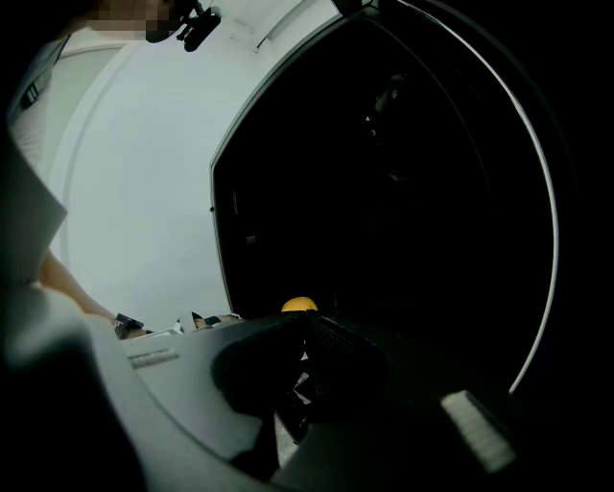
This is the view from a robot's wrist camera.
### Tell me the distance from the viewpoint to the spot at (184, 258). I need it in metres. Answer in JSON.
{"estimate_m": 0.419}

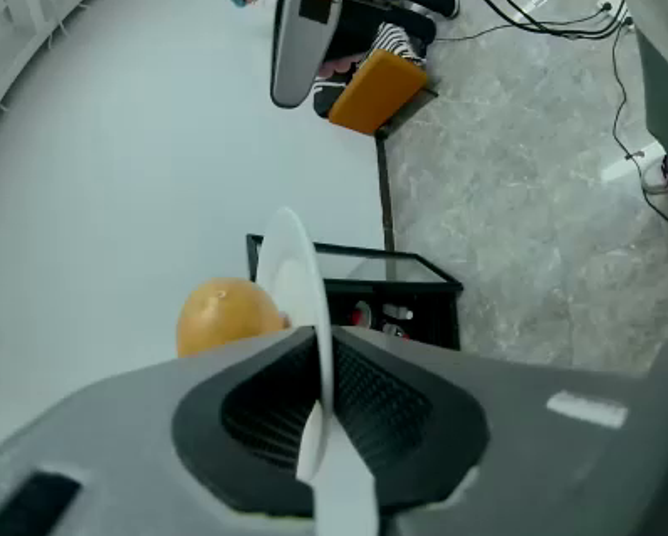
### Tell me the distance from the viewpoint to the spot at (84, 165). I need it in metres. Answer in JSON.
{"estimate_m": 0.868}

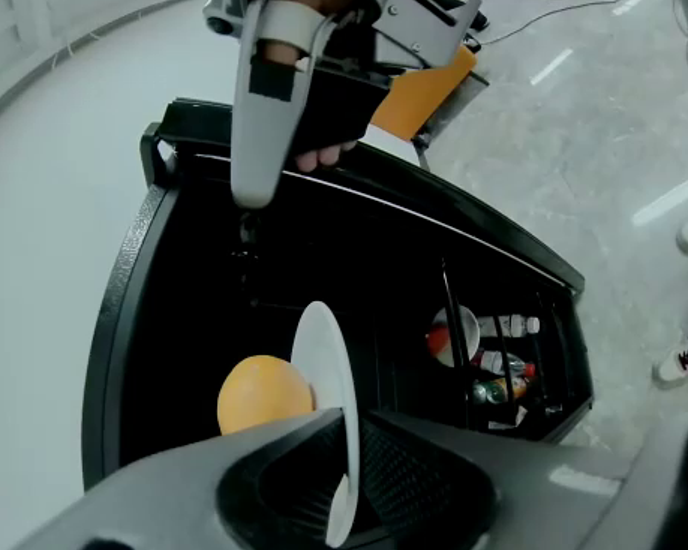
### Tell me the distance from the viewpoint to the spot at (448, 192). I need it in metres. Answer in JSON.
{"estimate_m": 0.275}

